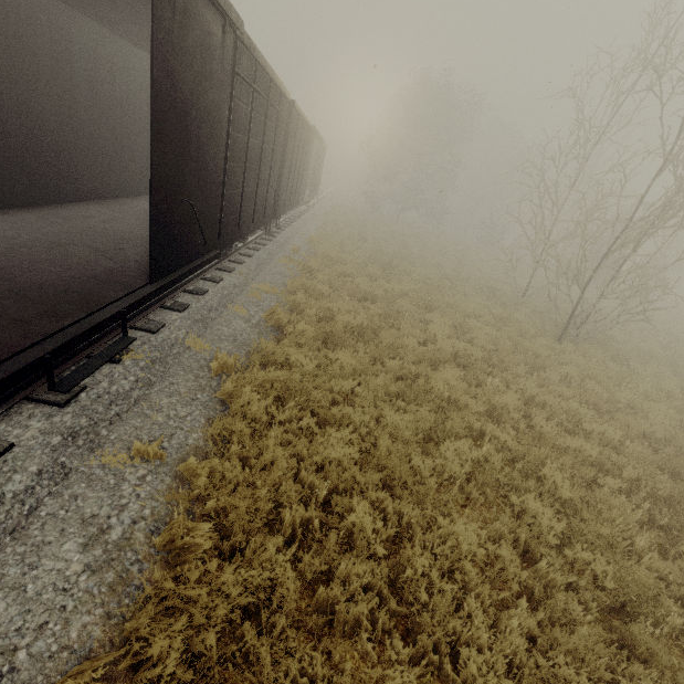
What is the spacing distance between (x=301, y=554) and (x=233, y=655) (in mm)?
918

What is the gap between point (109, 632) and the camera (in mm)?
2649

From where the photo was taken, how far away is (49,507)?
10.4 feet

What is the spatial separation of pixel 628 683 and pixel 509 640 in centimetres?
110

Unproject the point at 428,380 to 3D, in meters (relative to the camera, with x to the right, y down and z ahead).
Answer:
(1.80, 0.80, 7.41)

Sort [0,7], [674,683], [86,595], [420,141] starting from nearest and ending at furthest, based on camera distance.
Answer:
[86,595] → [674,683] → [0,7] → [420,141]

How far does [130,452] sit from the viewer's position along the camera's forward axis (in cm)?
391

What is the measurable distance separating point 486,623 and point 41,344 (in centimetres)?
475

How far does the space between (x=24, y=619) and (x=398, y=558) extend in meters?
2.93

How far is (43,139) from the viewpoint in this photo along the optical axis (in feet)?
20.9

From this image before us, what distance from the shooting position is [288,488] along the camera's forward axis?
412 centimetres

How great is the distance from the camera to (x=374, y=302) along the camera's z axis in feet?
39.1

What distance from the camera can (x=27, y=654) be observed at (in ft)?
7.65

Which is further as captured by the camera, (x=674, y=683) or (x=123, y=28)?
(x=123, y=28)

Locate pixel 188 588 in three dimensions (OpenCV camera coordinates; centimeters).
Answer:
(-119, 191, 277)

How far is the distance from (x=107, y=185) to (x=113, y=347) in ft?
22.3

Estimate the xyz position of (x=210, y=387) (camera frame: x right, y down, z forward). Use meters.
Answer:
(-1.96, 0.67, 5.27)

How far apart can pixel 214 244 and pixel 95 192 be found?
12.5ft

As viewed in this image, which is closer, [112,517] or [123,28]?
[112,517]

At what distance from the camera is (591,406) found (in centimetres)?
737

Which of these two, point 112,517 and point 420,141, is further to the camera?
point 420,141

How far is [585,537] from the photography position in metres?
4.42

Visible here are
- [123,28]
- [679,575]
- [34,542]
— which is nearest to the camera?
[34,542]
